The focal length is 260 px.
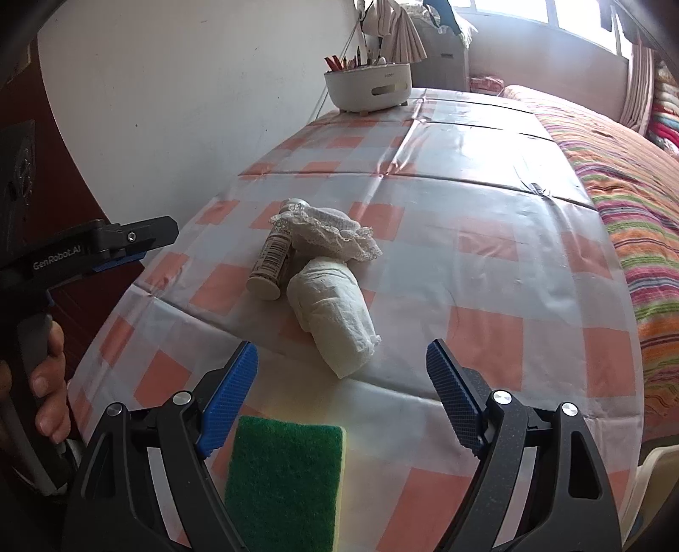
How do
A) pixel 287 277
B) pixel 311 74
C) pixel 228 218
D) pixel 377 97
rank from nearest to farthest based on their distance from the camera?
pixel 287 277, pixel 228 218, pixel 377 97, pixel 311 74

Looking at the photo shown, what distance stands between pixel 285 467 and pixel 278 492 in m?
0.014

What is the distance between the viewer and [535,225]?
20.6cm

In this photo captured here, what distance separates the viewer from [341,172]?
1.102ft

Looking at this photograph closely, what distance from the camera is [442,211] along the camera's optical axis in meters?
0.243

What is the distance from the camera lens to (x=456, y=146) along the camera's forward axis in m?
0.342

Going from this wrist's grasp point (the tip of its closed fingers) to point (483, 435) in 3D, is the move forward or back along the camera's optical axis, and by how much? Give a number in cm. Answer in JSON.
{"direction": "back", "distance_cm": 7.2}

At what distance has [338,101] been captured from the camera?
0.529 metres

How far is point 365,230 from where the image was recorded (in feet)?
0.633

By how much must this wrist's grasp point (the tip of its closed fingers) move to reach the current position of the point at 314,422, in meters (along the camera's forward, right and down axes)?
(0.009, -0.017, 0.049)

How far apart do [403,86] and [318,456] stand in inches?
27.28

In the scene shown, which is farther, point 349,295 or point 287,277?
point 287,277

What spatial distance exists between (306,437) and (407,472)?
0.194ft

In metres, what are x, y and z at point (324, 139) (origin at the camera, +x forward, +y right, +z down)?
(0.447, -0.032, -0.264)

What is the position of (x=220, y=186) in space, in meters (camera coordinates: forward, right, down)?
(0.612, -0.322, -0.245)

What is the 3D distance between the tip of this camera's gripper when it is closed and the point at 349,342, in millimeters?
12

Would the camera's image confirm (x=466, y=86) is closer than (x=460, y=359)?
No

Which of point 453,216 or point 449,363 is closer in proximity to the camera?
point 449,363

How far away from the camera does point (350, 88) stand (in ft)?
1.560

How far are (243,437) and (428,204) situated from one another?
0.258 meters

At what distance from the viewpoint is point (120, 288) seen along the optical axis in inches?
11.53

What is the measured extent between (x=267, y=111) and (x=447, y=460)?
0.889 metres

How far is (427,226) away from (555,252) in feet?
0.429

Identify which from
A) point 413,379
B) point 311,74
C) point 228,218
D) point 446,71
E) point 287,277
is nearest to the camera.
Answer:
point 413,379

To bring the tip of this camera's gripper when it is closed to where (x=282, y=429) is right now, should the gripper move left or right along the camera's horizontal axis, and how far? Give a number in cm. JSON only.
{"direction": "left", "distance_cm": 3.0}

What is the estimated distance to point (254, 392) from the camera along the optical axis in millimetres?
157

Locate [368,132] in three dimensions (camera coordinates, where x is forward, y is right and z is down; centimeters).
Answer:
(43.4, 5.1, -27.3)
